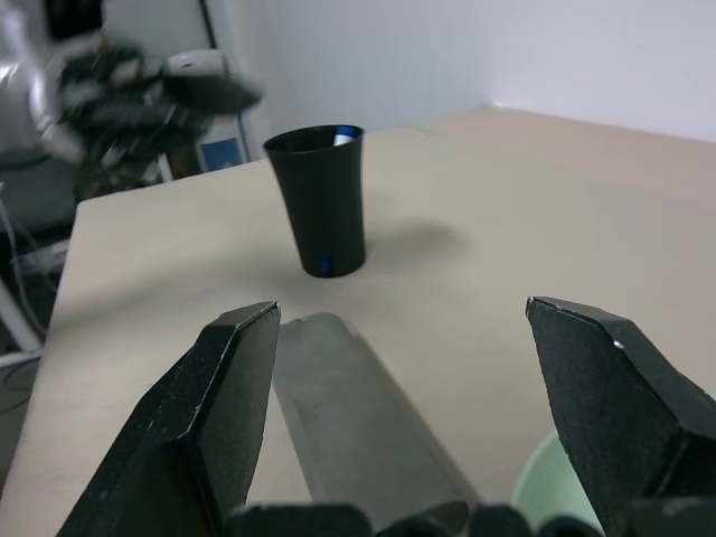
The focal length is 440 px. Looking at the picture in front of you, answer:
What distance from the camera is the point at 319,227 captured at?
367 mm

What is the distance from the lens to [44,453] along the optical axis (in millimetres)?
260

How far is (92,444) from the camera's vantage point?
26.0cm

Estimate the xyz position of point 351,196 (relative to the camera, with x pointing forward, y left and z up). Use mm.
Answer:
(364, 1, 60)

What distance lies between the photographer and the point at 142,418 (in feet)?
0.20

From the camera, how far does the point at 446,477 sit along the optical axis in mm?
192

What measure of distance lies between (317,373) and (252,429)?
0.18 m

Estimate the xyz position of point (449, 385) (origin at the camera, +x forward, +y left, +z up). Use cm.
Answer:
(26.6, -5.8, -7.0)

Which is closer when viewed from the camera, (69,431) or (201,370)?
(201,370)

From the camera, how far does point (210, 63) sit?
0.25 meters

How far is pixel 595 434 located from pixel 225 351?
63 mm

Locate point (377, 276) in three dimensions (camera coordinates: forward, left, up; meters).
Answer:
(0.382, -0.021, -0.007)

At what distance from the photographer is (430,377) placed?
10.79 inches

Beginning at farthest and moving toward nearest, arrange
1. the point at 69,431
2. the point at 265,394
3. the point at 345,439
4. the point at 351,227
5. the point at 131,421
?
the point at 351,227 → the point at 69,431 → the point at 345,439 → the point at 265,394 → the point at 131,421

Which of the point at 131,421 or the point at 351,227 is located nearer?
the point at 131,421

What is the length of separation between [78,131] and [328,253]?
199 millimetres

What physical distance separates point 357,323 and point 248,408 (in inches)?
9.89

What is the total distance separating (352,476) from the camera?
0.20 m

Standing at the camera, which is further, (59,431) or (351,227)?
(351,227)

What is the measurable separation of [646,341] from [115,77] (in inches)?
11.05

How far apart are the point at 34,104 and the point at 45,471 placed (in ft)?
0.69

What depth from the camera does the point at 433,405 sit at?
254mm

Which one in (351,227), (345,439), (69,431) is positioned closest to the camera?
(345,439)
